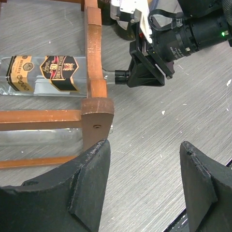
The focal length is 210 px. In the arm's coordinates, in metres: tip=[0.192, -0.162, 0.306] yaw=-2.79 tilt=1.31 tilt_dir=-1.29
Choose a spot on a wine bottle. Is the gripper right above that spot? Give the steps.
Wine bottle: pixel (39, 75)
Spot straight below the gripper: (108, 186)
Gap right in the image ≈ -0.145 m
Gap up in the image ≈ 0.178 m
Image right, in the arm's axes = (cos(yaw), sin(yaw)) = (cos(-2.79), sin(-2.79)) = (-0.939, -0.344)
Image up, in the arm's axes = (-sin(yaw), cos(yaw)) = (0.344, -0.939)
Move = gap right * image right + gap up * image up = -0.145 * (-0.939, -0.344) + 0.178 * (0.344, -0.939) = (0.197, -0.117) m
Goal = tip + move = (0.192, -0.162) + (0.197, -0.117) = (0.389, -0.279) m
Distance to move = sqrt(0.197^2 + (-0.117)^2) = 0.229 m
Lined up (within 0.02 m)? 0.229 >= 0.02, so no
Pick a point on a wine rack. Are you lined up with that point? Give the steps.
Wine rack: pixel (96, 112)
Spot straight below the gripper: (108, 186)
Gap right in the image ≈ -0.035 m
Gap up in the image ≈ 0.032 m
Image right, in the arm's axes = (cos(yaw), sin(yaw)) = (cos(-2.79), sin(-2.79)) = (-0.939, -0.344)
Image up, in the arm's axes = (-sin(yaw), cos(yaw)) = (0.344, -0.939)
Move = gap right * image right + gap up * image up = -0.035 * (-0.939, -0.344) + 0.032 * (0.344, -0.939) = (0.044, -0.018) m
Goal = tip + move = (0.192, -0.162) + (0.044, -0.018) = (0.236, -0.180) m
Distance to move = sqrt(0.044^2 + (-0.018)^2) = 0.048 m
Lined up (within 0.02 m)? 0.048 >= 0.02, so no
